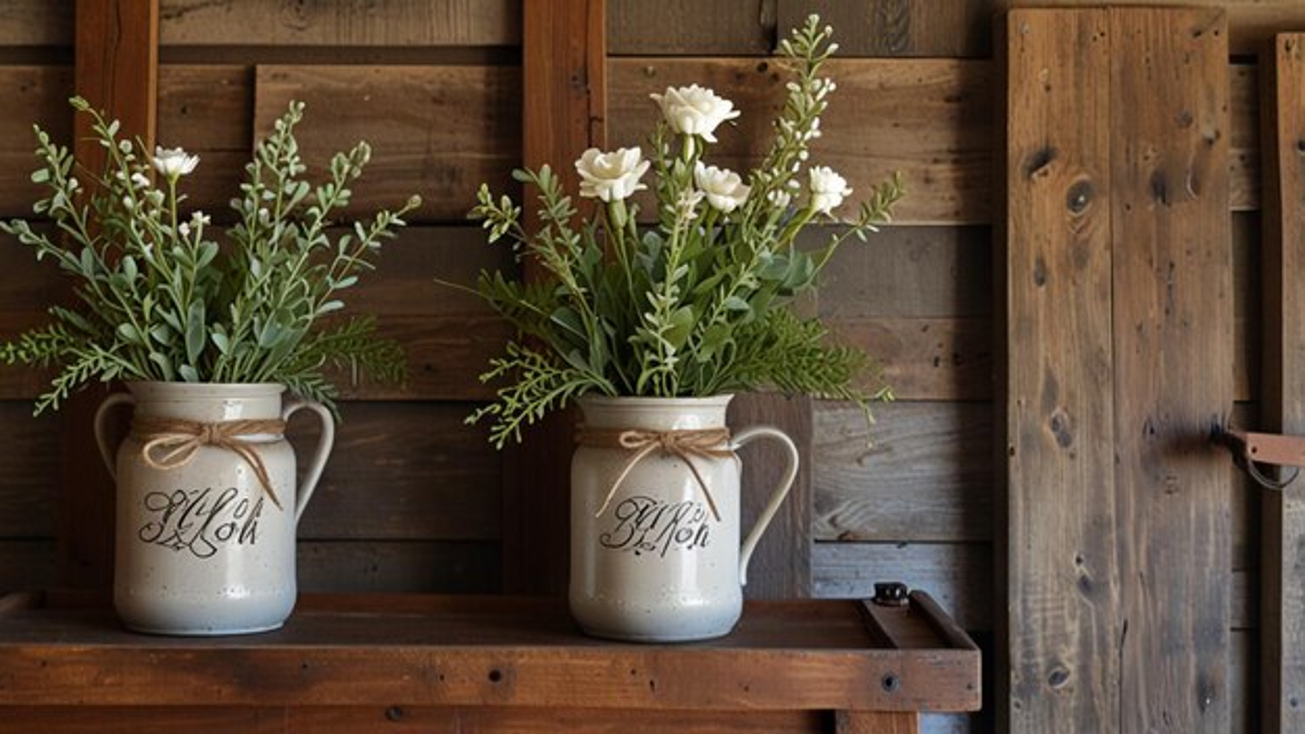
### At what distance from the camera does the jute string tied around jar at pixel (668, 447) appear, in feet? Roughly is fine.
5 feet.

### What's the z-distance of the surface at (618, 478) from the camera, in feet? Roughly is fine.
5 feet.

### What depth would a depth sensor at the camera report for the floral arrangement at pixel (678, 263), in feet? Roughly is fine.
5 feet.

### Guess how far the white ceramic vase at pixel (207, 509) is from the lens. Use feet. Roughly is fine.
5 feet.

### Depth to the surface at (230, 449), please. Use feet. Roughly is fine.
5 feet.

### What's the z-distance of the jug handle at pixel (774, 497) from the camera, in feet? Roughly is fine.
5 feet.

